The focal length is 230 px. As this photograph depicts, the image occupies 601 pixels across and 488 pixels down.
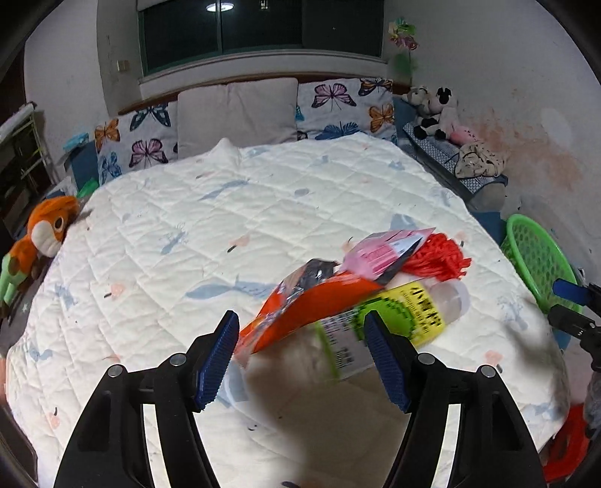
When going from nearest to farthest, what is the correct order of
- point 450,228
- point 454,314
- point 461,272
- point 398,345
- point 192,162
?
point 398,345, point 454,314, point 461,272, point 450,228, point 192,162

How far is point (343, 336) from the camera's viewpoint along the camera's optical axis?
5.74 inches

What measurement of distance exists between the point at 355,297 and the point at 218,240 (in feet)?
0.630

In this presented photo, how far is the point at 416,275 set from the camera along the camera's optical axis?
21.9cm

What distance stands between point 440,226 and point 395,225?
7.6 centimetres

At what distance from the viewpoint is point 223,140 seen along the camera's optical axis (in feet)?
1.481

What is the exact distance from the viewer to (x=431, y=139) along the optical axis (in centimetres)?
102.4

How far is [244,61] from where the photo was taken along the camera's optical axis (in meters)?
1.258

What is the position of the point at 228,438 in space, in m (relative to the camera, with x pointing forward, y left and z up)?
(0.129, 0.054, -0.140)

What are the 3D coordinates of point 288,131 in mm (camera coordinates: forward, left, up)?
(975, 53, 580)

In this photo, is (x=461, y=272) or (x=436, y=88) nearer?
(x=461, y=272)

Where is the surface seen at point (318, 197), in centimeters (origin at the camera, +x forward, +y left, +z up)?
(33.3, -2.8, 8.5)

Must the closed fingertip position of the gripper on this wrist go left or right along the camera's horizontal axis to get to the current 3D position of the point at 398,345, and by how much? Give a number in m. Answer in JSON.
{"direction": "right", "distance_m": 0.040}

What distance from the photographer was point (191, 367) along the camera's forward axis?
70 mm

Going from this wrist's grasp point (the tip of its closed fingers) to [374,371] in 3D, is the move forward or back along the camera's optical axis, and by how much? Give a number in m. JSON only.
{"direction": "forward", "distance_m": 0.037}

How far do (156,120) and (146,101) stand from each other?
524 millimetres

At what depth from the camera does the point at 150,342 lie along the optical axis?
182mm

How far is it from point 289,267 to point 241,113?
94.9cm

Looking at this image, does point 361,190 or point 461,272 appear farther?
point 361,190

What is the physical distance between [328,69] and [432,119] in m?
0.986

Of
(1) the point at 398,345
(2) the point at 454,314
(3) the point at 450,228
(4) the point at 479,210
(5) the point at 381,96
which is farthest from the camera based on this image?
(5) the point at 381,96

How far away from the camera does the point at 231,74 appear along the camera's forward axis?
4.306ft

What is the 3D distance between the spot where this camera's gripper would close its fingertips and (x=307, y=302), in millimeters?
12

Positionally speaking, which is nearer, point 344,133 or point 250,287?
point 250,287

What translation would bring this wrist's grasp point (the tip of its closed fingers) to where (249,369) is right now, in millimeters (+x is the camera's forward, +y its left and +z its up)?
(40, 41, -59)

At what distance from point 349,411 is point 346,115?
1.154m

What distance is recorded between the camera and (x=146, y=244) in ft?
0.896
